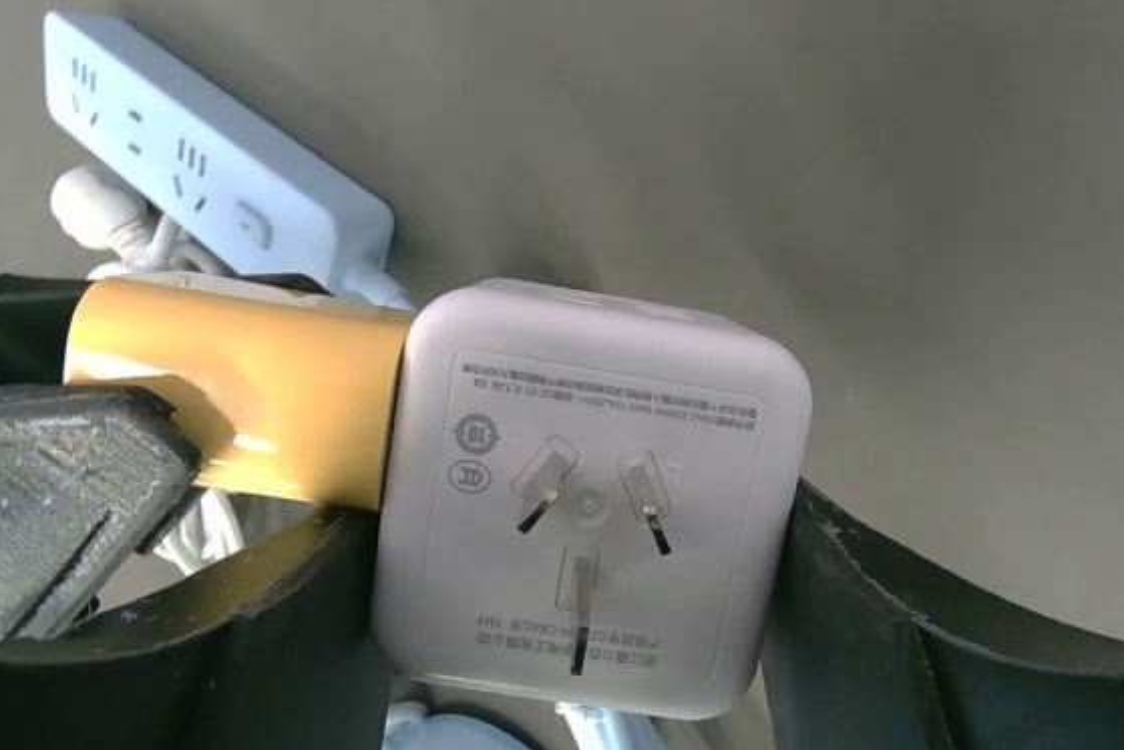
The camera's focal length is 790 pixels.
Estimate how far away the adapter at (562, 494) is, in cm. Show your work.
Real size ~ 5.4 cm
Edge pixels: (388, 468), (784, 529)
Size in the image = sqrt((784 - 388)**2 + (529 - 468)**2) = 401 px
Depth = focal length * real size / size in the image = 790 * 5.4 / 401 = 10.6 cm
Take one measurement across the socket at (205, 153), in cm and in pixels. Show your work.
Real size ~ 4.8 cm
Edge pixels: (166, 211), (240, 104)
Size in the image = sqrt((240 - 166)**2 + (211 - 104)**2) = 130 px
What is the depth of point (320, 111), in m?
0.267
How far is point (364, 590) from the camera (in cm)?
10.8
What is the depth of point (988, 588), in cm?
18.6
